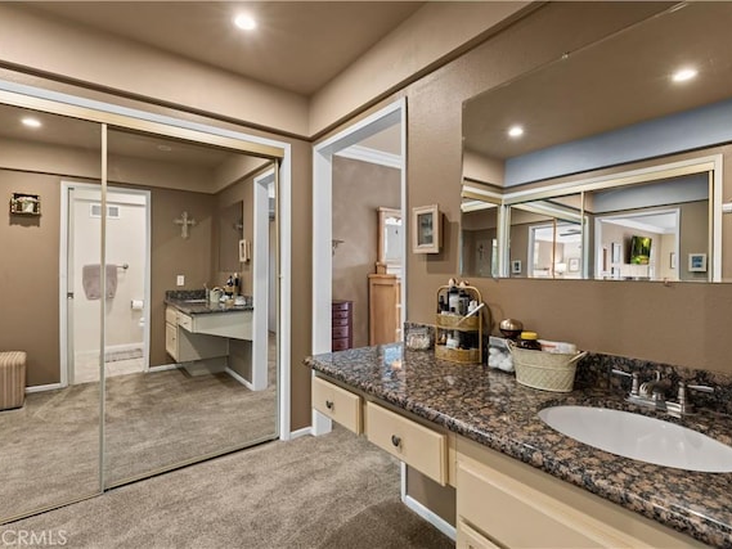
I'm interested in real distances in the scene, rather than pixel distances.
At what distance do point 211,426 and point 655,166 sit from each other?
3101 millimetres

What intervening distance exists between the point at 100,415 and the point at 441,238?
233 centimetres

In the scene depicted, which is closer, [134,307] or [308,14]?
[308,14]

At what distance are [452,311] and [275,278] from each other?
65.0 inches

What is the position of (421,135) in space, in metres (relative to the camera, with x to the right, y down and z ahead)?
(0.31, -0.78, 2.02)

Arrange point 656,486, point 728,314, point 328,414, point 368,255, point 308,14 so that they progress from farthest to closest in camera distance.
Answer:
point 368,255, point 308,14, point 328,414, point 728,314, point 656,486

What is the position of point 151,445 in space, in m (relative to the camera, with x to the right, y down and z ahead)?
(-1.49, 1.19, 2.57)

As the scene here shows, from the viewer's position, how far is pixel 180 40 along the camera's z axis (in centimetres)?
221

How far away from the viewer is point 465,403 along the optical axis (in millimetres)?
1135

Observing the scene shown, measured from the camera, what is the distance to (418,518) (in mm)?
1934

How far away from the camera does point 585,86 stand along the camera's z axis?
136cm

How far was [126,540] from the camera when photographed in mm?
1788

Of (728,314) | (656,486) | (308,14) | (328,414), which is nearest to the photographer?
(656,486)

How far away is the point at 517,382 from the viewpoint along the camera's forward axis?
1326 mm

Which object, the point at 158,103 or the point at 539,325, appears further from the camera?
the point at 158,103

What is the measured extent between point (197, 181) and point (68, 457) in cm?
206

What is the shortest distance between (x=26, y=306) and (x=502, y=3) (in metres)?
3.46

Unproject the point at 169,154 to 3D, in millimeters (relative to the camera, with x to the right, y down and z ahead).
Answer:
(-1359, -828, 2554)

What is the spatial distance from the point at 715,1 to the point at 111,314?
3348 mm

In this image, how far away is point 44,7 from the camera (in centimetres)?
194

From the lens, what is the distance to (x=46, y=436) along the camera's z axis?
2677mm

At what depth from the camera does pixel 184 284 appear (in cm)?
275

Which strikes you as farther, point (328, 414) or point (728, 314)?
point (328, 414)
